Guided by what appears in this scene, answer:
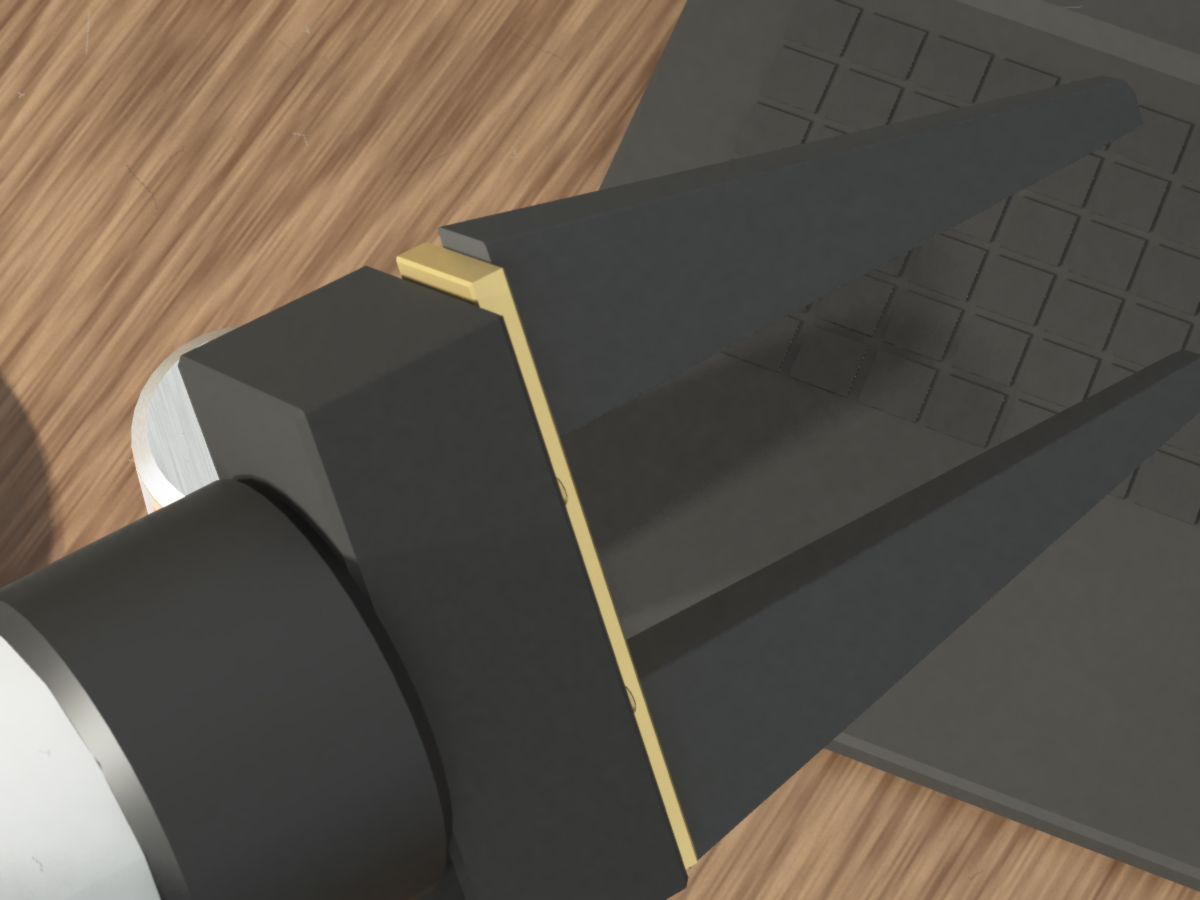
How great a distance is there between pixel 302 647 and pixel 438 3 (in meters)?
0.57

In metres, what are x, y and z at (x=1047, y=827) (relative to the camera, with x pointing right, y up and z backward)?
(0.111, -0.094, -0.946)

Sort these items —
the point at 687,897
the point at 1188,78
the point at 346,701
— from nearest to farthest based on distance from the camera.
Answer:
the point at 346,701 → the point at 687,897 → the point at 1188,78

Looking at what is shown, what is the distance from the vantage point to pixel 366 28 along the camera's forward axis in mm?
1049

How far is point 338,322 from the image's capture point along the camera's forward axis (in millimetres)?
531

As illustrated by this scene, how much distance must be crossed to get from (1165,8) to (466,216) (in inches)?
7.69

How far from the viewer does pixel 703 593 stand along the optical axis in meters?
0.97

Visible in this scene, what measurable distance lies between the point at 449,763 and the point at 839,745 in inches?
17.13

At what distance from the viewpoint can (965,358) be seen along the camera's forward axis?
3.256 ft

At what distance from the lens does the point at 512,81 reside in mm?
1042

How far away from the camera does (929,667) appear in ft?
3.14

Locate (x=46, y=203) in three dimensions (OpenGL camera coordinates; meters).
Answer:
(-0.149, 0.067, -1.026)

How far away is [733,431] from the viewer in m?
0.98

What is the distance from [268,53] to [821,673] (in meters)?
0.51

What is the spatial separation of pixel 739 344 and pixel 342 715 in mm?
499

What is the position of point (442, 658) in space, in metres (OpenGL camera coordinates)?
(-0.022, -0.029, -0.522)

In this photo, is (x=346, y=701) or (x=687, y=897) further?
(x=687, y=897)

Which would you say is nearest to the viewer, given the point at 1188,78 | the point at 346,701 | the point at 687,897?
the point at 346,701

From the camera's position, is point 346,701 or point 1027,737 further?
point 1027,737

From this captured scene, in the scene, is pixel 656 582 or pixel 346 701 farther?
pixel 656 582

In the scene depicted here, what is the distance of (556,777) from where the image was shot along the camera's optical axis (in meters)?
0.54

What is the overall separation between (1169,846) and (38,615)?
48.8 centimetres

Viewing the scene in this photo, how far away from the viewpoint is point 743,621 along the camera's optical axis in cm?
56.4
